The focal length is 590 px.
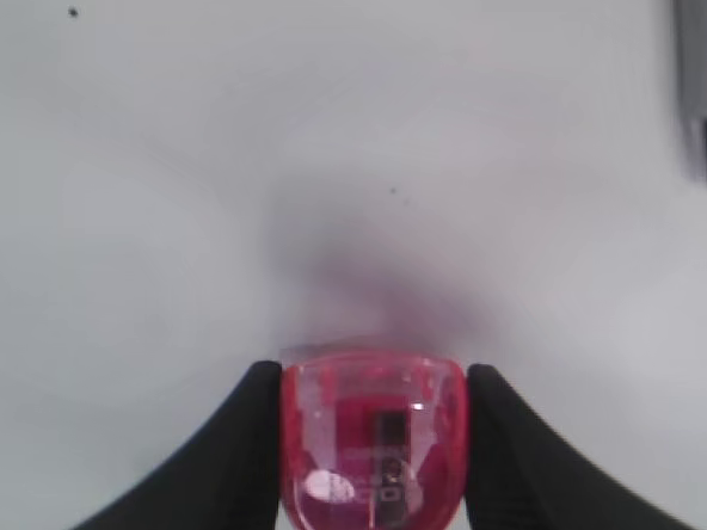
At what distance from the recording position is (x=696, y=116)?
0.12 meters

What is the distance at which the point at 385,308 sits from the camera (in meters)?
0.13

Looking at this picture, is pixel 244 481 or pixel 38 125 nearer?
pixel 244 481

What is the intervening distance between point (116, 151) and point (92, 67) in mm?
16

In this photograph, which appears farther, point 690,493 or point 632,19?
point 690,493

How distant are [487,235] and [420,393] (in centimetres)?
3.9

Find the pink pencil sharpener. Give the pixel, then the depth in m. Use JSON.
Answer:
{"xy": [372, 453], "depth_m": 0.107}

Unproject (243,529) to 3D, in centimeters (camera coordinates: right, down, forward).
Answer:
(-1.5, 3.7, 8.3)

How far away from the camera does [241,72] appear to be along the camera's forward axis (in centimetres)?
11.6

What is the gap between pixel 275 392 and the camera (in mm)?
106

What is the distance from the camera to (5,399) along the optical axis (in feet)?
0.43

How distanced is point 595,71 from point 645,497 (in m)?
0.10

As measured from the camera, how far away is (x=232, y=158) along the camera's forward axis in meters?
0.12

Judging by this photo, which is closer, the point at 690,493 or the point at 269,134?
the point at 269,134

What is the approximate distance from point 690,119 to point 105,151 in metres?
0.12

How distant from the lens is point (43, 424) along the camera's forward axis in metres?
0.14

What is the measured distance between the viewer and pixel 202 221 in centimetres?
12.4

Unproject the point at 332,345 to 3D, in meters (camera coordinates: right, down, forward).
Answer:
(-0.005, 0.018, 0.132)
